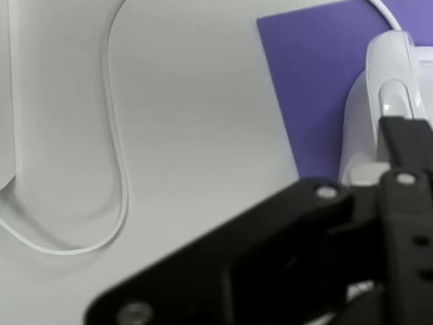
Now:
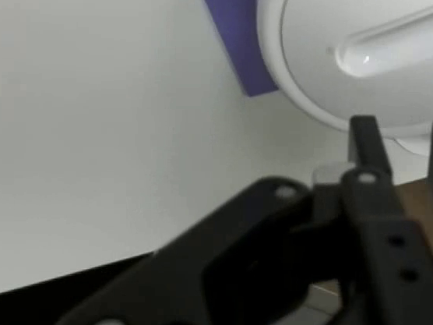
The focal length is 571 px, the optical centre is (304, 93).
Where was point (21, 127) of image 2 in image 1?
[143, 248]
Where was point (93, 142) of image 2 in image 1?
hidden
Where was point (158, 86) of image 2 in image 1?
hidden
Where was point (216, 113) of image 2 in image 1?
hidden
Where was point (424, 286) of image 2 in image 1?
on the gripper
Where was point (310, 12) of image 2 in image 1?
hidden
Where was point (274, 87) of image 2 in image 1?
hidden
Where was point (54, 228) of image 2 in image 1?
out of view
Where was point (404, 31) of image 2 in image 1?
out of view
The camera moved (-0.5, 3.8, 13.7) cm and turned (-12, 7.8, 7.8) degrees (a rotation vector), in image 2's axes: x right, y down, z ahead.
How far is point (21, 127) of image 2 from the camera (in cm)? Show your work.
Match in image 1: (143, 248)
Lens distortion: small
With the camera's turn undone = (143, 248) rotated by (12, -7.8, -7.8) degrees = (78, 155)
Disparity in x = 78 - 21 = 57 px
Pixels from centre = 78 - 304 = -226 px
Depth = (focal length * move right - pixels from centre * move ahead) / disparity = (571 * (-0.5) - (-226) * 13.7) / 57 = (-285.5 - (-3096.2)) / 57 = 2810.7 / 57 = 49.3 cm
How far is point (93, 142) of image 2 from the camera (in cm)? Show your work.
Match in image 1: hidden, so can't triangulate
Depth ~ 50.0 cm
